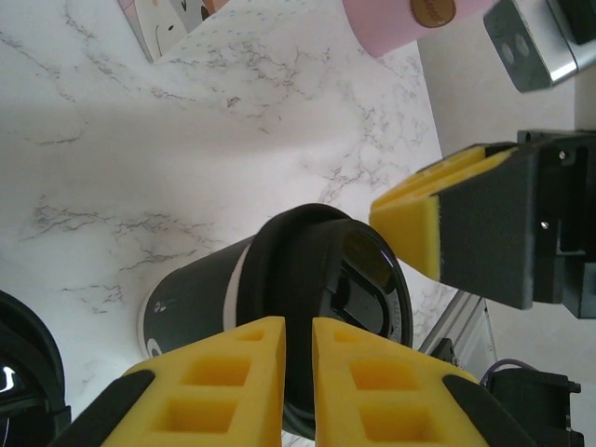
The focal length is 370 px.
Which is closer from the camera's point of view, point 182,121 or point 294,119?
point 182,121

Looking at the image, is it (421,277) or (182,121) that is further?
(421,277)

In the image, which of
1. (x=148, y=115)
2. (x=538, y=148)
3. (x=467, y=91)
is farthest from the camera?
(x=467, y=91)

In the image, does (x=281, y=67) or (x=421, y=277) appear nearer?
(x=281, y=67)

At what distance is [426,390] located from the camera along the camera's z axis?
0.195ft

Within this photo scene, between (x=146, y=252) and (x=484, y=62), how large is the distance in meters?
0.593

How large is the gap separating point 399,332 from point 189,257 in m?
0.133

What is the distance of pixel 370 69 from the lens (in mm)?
432

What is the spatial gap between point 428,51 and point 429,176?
528 millimetres

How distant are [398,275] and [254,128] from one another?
17.4 centimetres

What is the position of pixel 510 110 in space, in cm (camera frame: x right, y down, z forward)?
(33.6, -17.5, 56.7)

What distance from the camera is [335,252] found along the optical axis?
0.117 m

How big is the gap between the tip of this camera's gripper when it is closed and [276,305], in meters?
0.019

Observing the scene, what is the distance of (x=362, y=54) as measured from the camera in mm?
422

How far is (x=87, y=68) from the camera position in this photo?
0.620ft

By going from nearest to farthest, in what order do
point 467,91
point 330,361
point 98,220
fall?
point 330,361 → point 98,220 → point 467,91

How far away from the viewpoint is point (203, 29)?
0.195 m

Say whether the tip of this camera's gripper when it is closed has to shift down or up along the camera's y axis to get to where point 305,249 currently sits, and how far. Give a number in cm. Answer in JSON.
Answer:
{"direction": "up", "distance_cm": 2.1}

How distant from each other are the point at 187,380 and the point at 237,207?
19.5 cm

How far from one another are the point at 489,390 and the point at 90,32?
1.521 feet

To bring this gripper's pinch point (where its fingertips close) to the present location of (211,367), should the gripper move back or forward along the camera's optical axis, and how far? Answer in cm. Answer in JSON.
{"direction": "back", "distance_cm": 2.4}

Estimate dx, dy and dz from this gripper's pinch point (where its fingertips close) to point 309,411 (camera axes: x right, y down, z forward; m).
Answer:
(0.003, 0.025, 0.009)

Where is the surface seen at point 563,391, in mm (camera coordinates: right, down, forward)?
(253, 161, 342)

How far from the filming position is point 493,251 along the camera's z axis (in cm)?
13.6

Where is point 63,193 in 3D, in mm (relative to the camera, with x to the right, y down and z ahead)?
(-113, -14, 175)

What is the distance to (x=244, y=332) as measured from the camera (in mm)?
80

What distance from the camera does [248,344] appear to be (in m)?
0.074
